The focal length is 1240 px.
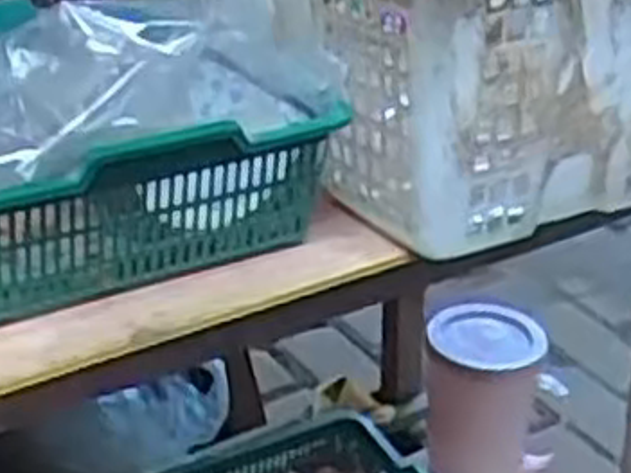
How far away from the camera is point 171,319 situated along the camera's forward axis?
598mm

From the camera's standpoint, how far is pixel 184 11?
28.88 inches

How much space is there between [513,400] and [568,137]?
0.45 metres

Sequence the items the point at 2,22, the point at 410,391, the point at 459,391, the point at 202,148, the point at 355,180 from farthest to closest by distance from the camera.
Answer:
1. the point at 410,391
2. the point at 459,391
3. the point at 2,22
4. the point at 355,180
5. the point at 202,148

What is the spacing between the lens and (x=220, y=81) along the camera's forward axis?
71.6 cm

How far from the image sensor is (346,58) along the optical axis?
2.169 ft

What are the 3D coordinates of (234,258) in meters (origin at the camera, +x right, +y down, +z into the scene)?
(-0.043, 0.011, 0.655)

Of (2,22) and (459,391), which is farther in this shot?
(459,391)

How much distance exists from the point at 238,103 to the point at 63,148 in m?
0.17

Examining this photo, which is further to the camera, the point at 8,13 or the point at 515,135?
the point at 8,13

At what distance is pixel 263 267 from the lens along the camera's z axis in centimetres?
64.8

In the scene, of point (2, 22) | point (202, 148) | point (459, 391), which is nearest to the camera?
point (202, 148)

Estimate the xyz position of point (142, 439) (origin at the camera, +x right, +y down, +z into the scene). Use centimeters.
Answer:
(-15.0, 17.6, 107.4)

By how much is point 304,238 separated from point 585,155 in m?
0.16

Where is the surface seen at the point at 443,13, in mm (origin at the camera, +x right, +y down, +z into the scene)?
(60, -105, 584)

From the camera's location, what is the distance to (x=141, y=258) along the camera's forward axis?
0.62 m

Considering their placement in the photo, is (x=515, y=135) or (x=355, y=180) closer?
(x=515, y=135)

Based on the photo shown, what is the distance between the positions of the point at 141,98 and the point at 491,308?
1.730ft

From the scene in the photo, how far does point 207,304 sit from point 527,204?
18.5 centimetres

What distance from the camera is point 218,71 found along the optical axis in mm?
716

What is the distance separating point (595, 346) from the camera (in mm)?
1731

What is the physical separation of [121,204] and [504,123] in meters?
0.20

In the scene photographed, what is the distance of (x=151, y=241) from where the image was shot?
0.62m
